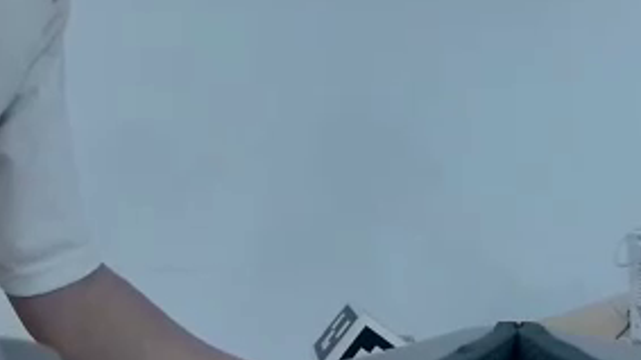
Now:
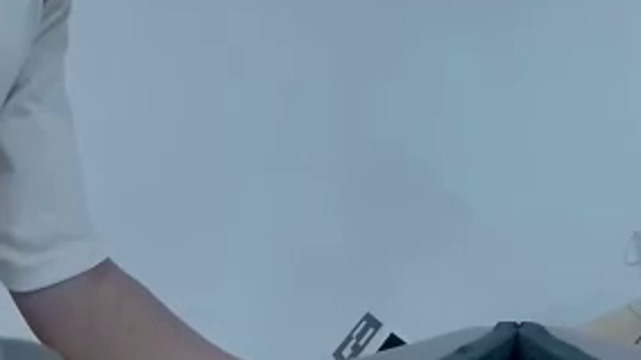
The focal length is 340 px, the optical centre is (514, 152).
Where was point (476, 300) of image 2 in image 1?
[461, 279]
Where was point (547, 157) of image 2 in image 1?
[546, 145]
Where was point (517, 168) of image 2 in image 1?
[516, 153]
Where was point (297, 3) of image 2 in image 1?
out of view
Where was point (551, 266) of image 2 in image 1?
[538, 253]
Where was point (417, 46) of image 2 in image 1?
[429, 17]
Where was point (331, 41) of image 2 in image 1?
[341, 3]
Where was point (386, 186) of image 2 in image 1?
[383, 158]
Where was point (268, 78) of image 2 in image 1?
[272, 34]
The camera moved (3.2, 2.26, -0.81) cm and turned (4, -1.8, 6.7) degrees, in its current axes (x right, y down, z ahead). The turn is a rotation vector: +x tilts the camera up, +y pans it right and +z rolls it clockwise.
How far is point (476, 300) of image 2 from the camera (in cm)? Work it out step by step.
Match in image 1: (461, 279)
Lens distortion: too large to triangulate
Depth ≈ 91.3 cm
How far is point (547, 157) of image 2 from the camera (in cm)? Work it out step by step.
Match in image 1: (546, 145)
Lens distortion: small
Corrected for the turn = (546, 145) rotated by (-4, 1.8, -6.7) degrees = (557, 164)
Parallax in x = 557 − 547 = 10 px
Pixels from centre = 557 − 514 = 43 px
Depth = (focal length × move right − pixels from centre × move ahead) / parallax = (340 × 3.2 − 43 × (-0.81)) / 10 = (1088 − (-34.83)) / 10 = 1122.83 / 10 = 112.3 cm
